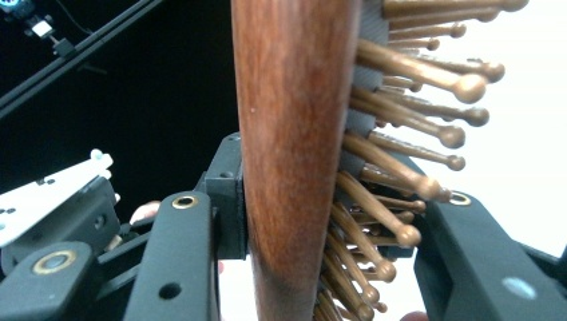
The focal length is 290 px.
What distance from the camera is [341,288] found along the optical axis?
0.263ft

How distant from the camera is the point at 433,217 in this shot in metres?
0.074

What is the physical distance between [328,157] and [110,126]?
3.646 feet

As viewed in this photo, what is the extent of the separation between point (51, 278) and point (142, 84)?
1096 millimetres

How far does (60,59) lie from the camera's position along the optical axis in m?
0.838

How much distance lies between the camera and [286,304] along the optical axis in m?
0.080

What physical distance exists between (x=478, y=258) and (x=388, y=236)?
2.6 cm

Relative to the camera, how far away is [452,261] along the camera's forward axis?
0.205 feet

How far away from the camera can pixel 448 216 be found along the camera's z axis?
71 mm

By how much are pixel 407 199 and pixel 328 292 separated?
0.036 metres

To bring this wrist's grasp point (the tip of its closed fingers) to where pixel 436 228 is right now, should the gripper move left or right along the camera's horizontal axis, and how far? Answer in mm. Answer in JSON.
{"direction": "right", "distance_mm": 29}

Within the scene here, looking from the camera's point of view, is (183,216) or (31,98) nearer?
(183,216)

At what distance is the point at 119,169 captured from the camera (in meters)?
1.029

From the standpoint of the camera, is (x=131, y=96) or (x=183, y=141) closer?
(x=131, y=96)

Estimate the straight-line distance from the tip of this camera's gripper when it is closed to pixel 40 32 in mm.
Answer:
1041

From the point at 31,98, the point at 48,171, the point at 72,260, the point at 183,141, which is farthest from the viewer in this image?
the point at 183,141

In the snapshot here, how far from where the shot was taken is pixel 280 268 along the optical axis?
0.235 feet

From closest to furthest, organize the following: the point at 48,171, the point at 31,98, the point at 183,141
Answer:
the point at 31,98 < the point at 48,171 < the point at 183,141

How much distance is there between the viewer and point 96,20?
2.989 ft

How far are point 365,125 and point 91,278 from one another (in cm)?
6.8

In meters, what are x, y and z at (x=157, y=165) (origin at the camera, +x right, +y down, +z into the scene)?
(-0.473, 0.019, 1.090)

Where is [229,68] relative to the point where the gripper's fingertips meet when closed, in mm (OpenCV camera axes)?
(-225, -374, 1056)

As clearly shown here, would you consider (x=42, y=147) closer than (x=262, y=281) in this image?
No

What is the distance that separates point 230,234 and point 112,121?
1.074 meters

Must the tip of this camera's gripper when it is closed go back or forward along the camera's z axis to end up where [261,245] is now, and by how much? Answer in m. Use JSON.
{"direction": "back", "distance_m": 0.042}

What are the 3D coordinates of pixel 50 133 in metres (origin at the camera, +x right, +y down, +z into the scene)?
(-0.726, -0.084, 0.899)

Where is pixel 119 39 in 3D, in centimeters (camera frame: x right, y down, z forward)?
(-53.6, -39.6, 94.7)
